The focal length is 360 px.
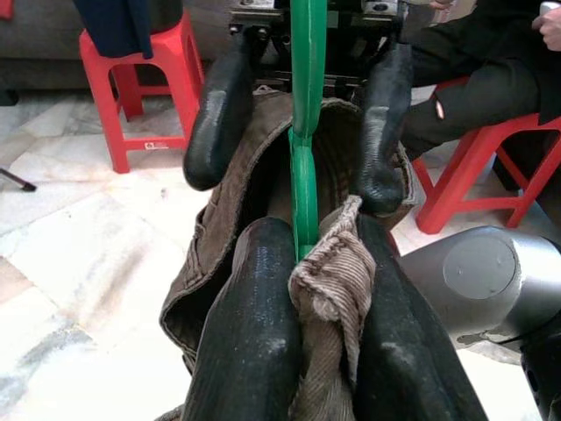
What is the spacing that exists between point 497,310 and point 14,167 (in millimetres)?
1434

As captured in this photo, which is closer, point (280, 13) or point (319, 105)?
point (319, 105)

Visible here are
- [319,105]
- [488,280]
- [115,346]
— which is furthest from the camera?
[115,346]

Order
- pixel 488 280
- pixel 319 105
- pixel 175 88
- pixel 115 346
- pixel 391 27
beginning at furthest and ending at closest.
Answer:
pixel 175 88, pixel 115 346, pixel 488 280, pixel 391 27, pixel 319 105

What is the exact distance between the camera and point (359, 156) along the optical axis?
0.112 m

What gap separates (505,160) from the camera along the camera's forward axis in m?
1.126

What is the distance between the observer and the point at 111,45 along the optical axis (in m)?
0.896

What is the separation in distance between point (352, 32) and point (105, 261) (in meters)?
1.013

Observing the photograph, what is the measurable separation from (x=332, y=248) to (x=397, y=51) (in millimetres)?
115

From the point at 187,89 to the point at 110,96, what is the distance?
233mm

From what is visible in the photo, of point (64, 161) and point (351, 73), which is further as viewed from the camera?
point (64, 161)

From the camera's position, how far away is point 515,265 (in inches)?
9.58

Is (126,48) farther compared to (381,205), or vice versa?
(126,48)

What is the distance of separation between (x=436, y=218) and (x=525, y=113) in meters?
0.362

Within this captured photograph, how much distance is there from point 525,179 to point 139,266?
45.70 inches

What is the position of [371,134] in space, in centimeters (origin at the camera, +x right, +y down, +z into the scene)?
(2.9, -2.5, 11.6)

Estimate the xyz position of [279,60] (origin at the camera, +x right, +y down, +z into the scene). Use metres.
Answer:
(-0.002, -0.075, 0.173)

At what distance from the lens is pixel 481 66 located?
0.849m

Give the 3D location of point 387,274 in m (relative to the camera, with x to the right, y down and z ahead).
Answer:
(0.019, 0.012, 0.064)

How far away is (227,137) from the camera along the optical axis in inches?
5.10

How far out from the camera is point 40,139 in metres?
1.270

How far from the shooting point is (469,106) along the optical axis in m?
0.756

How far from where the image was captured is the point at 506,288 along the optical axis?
0.788 ft
